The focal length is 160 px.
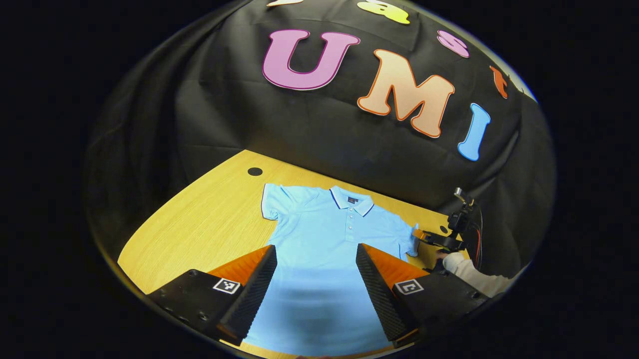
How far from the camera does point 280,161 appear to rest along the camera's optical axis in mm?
619

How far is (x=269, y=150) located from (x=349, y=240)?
0.472 metres

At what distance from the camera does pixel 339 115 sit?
1.569 ft

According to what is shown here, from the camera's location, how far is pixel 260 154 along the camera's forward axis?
621mm

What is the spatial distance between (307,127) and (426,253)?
62.9 cm

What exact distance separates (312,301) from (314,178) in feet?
1.493

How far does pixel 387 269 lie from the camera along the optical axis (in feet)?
0.314

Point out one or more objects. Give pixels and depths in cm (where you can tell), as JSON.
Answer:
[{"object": "light blue short-sleeved polo shirt", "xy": [319, 239], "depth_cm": 35.4}, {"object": "white sleeve", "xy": [472, 274]}, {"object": "yellow wooden table", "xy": [209, 224], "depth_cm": 29.0}]

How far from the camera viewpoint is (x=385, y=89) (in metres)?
0.391

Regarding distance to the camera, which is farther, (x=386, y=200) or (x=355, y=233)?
(x=386, y=200)

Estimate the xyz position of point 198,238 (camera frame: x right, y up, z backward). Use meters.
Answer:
(-0.258, -0.133, -0.250)

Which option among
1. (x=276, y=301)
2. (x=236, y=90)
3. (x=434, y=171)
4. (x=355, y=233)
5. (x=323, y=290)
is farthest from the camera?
(x=434, y=171)

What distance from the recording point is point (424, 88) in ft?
1.139

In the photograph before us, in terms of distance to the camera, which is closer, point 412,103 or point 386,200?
point 412,103

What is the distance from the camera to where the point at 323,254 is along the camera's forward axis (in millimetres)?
320

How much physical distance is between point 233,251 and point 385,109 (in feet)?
1.971

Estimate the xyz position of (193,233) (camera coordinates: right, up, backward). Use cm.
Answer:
(-27.5, -12.5, -25.2)

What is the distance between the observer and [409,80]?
0.346 m
